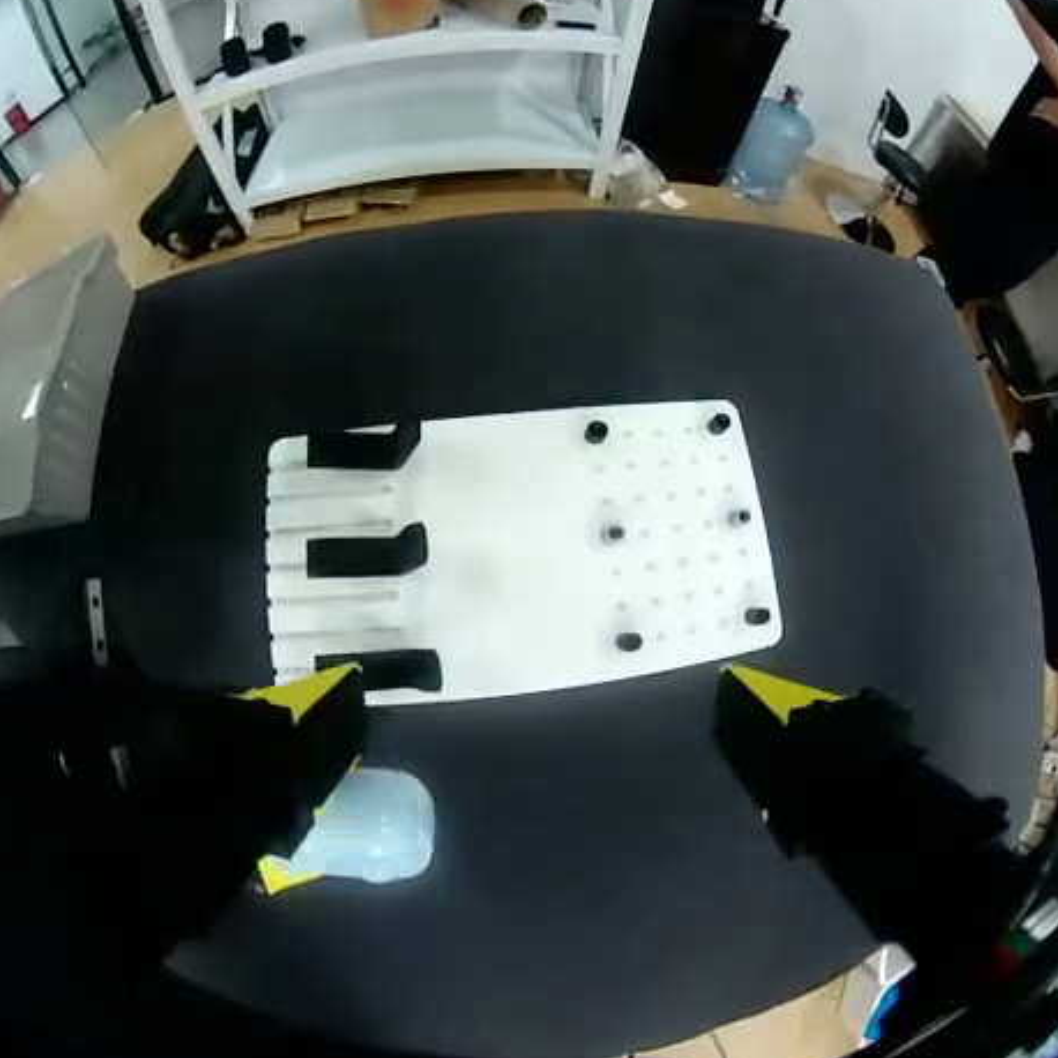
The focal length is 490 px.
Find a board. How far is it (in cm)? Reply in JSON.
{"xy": [541, 546], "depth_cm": 26.6}
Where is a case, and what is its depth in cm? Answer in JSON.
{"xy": [370, 832], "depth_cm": 9.4}
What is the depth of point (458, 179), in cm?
127.2
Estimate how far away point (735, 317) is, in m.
0.330
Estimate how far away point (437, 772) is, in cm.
23.1
